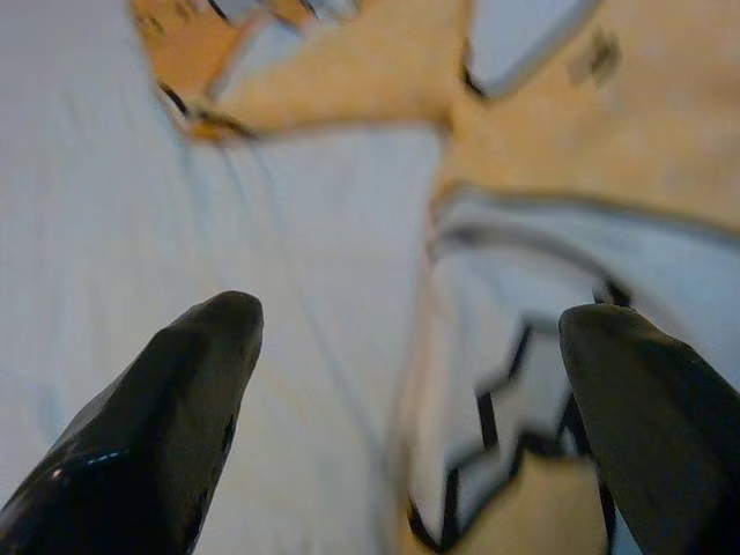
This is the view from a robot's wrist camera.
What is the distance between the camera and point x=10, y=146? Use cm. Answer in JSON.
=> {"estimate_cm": 39.1}
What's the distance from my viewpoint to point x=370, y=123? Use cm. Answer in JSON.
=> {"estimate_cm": 29.7}
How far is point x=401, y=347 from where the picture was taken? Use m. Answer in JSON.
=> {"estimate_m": 0.203}
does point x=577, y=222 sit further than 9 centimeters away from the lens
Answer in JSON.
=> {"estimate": true}
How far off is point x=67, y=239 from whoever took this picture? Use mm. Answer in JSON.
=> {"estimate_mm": 296}
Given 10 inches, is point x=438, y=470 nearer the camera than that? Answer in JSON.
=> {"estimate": true}
